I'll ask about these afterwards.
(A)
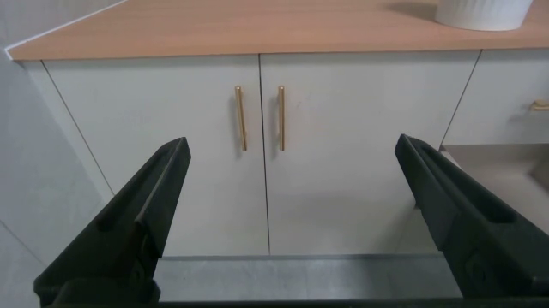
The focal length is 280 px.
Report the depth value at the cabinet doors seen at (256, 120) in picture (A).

Roughly 58.3 cm.

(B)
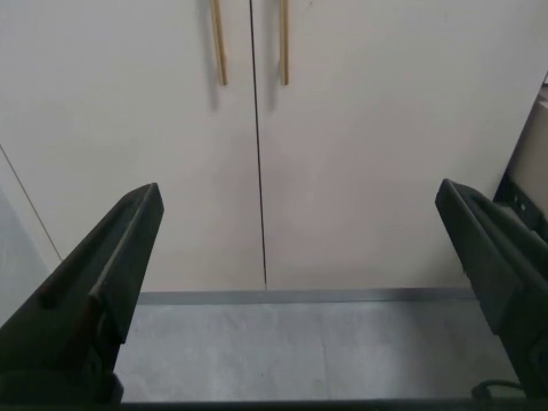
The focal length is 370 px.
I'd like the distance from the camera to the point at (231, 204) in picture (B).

Roughly 64.7 cm.

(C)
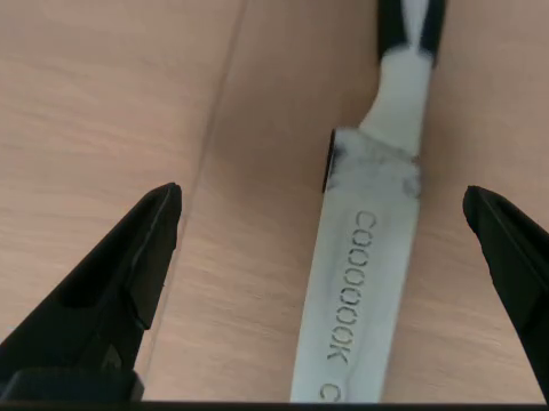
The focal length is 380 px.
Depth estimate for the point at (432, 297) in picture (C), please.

Roughly 16.8 cm.

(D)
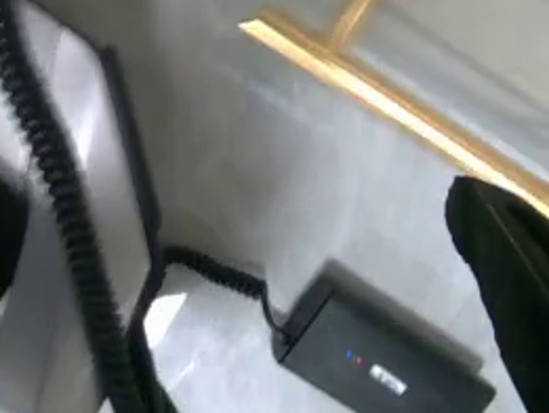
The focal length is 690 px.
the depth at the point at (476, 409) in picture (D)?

Roughly 77.6 cm.

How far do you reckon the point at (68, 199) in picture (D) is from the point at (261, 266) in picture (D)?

Roughly 33.5 cm.

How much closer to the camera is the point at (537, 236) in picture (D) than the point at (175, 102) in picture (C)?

6.9 cm.

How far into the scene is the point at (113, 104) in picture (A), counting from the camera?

Roughly 55.6 cm.

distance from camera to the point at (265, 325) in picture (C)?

Roughly 17.6 cm.

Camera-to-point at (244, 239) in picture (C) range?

Roughly 17.9 cm.

